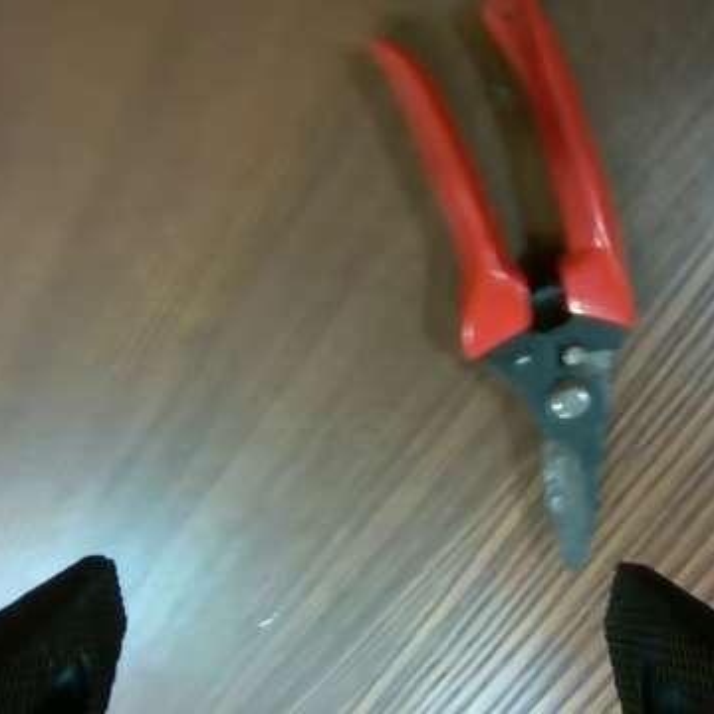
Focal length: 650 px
Does the orange pliers at <548, 318> sit on the left-hand side of the gripper in this picture?
A) No
B) Yes
A
In the direction the gripper is pointing, how far off is the orange pliers at <548, 318>?
A) 2.3 inches
B) 4.2 inches
C) 1.3 inches
D) 0.7 inches
B
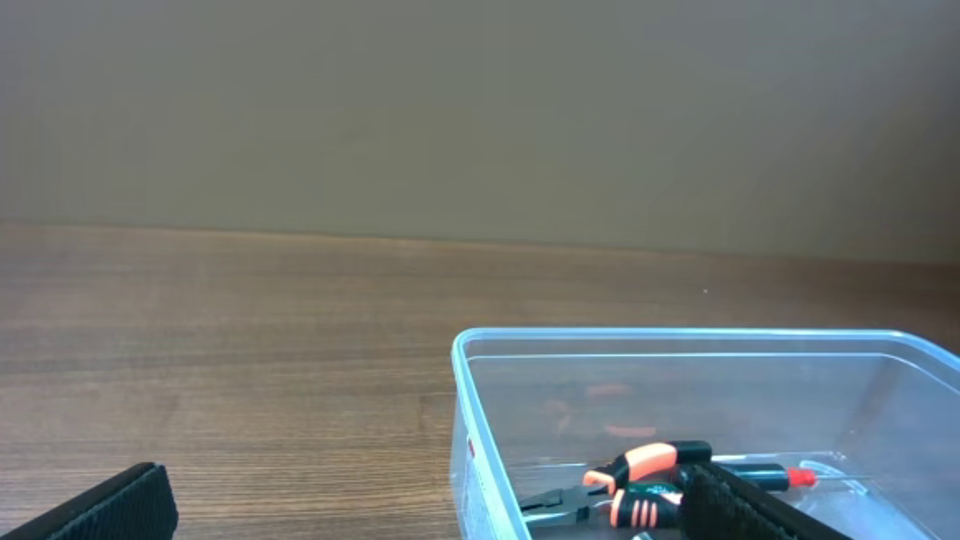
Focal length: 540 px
Does the container at <833, 400> sit on the left-hand side of the gripper in this picture?
A) Yes
B) No
B
In the direction the gripper is pointing, how far off is the container at <833, 400>?
A) 13.2 inches
B) 8.7 inches
B
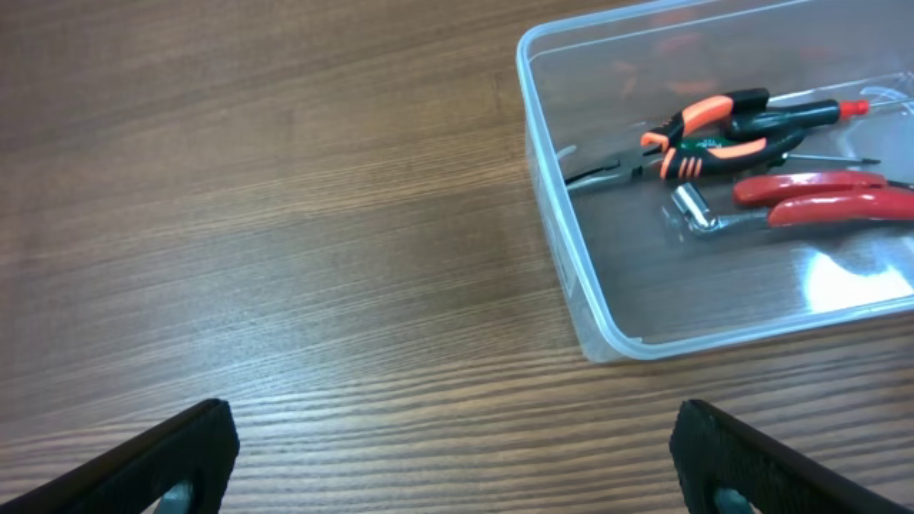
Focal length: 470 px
Does the container at <674, 293> sit on the left-hand side of the gripper in this picture?
A) No
B) Yes
A
In the direction the gripper is pointing, how far off is the container at <674, 293>?
A) 11.0 inches
B) 7.2 inches
C) 4.7 inches
D) 3.1 inches
B
